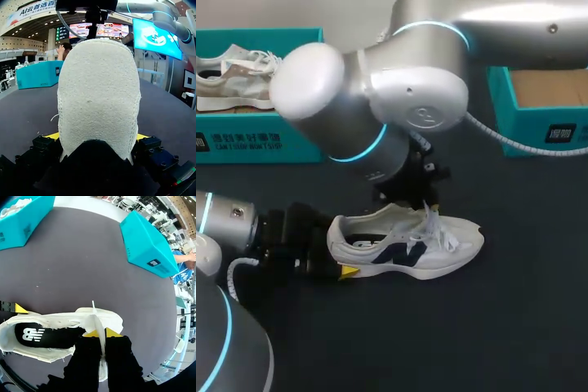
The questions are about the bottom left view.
> what is distance of the black insole located at x=45, y=335 to the camera
approx. 0.142 m
> What's the as-the-crow-flies distance from point x=108, y=257 to the black insole located at x=45, y=335?
approx. 0.307 m
> As seen in the photo, which lies farther from the camera: point x=68, y=336 or point x=39, y=251?
point x=39, y=251
> How far off is point x=40, y=262 from whoever took this picture?
approx. 0.195 m
> Work out how far point x=155, y=242 is from the camera's viewpoint.
approx. 0.475 m
> Which lies at the greater depth: point x=81, y=285 or point x=108, y=257?
point x=108, y=257
> Depth to point x=108, y=256, please.
approx. 0.295 m
